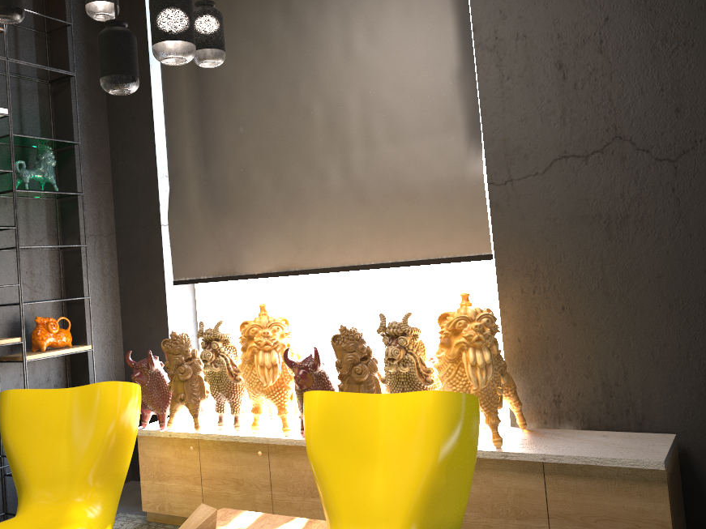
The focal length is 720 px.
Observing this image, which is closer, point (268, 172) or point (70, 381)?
point (268, 172)

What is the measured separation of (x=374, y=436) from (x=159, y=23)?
5.01ft

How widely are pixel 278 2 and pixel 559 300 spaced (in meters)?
2.41

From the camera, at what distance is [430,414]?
94.9 inches

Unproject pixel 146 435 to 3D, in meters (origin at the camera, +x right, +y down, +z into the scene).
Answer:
(-1.13, 0.93, 3.96)

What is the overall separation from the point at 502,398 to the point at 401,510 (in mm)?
858

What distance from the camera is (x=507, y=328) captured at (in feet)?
11.1

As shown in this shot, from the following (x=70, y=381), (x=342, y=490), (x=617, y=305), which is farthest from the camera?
(x=70, y=381)

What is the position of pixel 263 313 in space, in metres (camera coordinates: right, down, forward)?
(-0.44, 0.24, 3.57)

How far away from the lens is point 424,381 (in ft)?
10.4

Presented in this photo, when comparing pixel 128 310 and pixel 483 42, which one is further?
pixel 128 310

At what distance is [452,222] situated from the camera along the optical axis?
3.71m

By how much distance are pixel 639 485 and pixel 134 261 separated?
3.44 metres

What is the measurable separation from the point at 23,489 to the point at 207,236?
1.83 m

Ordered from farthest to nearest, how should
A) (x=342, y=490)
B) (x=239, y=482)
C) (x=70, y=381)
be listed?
(x=70, y=381) → (x=239, y=482) → (x=342, y=490)

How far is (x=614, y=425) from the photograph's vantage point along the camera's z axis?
3.15 m

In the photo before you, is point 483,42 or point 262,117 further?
point 262,117

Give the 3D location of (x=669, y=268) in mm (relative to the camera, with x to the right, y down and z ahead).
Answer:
(1317, 15, 3012)

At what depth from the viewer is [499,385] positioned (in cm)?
304

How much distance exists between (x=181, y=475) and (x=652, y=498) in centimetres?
236

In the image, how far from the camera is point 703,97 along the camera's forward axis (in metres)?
2.91

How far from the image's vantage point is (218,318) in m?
5.82

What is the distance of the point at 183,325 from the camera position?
4.85 meters
